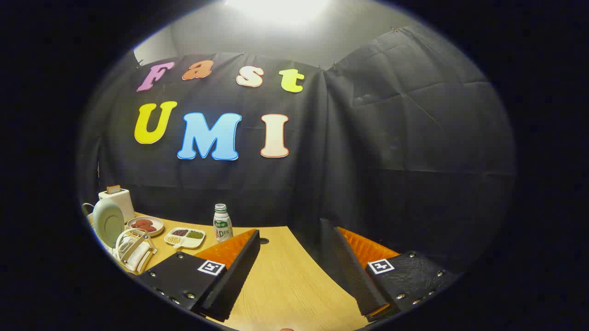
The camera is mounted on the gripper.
Prompt: Roughly how much farther back than the divided tray @ column 185, row 236 is the point at column 300, row 62, in millimeters? No need to be exact.
Response: 584 millimeters.

Prompt: Please report the distance between the lens and the point at column 295, row 156. Give it in millimeters. No need to be exact.
Response: 911 millimeters.

Prompt: How much more depth does the point at column 414, row 102 have than the small bottle @ column 222, row 223, in millimeters? No need to be exact.
Response: 79 millimeters.

Prompt: Would you say the point at column 266, row 209 lies more than 400 millimeters from where the camera is? Answer yes or no.
Response: Yes.

